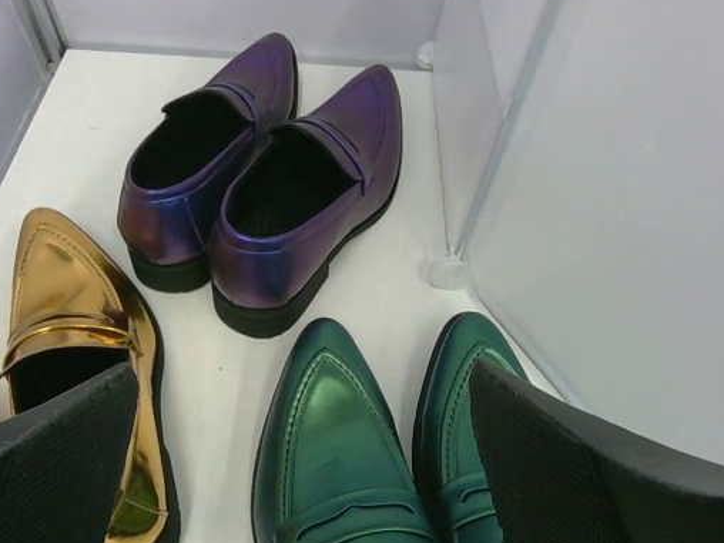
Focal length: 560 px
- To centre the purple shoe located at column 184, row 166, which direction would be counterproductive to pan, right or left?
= right
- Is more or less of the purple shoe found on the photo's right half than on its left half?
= less
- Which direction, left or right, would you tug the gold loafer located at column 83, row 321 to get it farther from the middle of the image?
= left
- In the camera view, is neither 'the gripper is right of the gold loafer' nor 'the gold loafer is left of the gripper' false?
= yes
